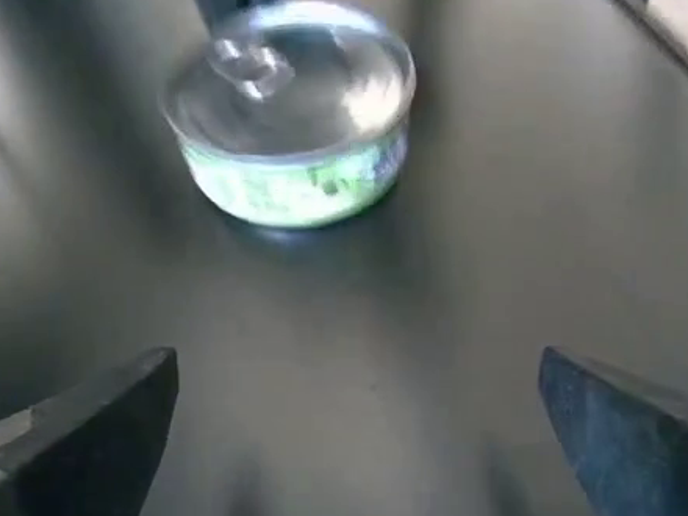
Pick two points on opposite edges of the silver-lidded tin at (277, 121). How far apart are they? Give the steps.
True span ≈ 8.3 cm
Opposite edges: (188, 162), (412, 61)
Span in the image = √((412 - 188)² + (162 - 61)²) = 246 px
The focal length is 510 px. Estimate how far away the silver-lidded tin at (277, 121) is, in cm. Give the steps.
Distance from the camera = focal length × true span / span in the image = 510 × 8.3 / 246 = 17.2 cm
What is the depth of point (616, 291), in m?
0.154
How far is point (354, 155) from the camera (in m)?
0.157
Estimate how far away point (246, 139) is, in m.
0.161
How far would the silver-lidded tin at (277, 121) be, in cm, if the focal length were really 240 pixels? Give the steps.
Distance from the camera = focal length × true span / span in the image = 240 × 8.3 / 246 = 8.1 cm
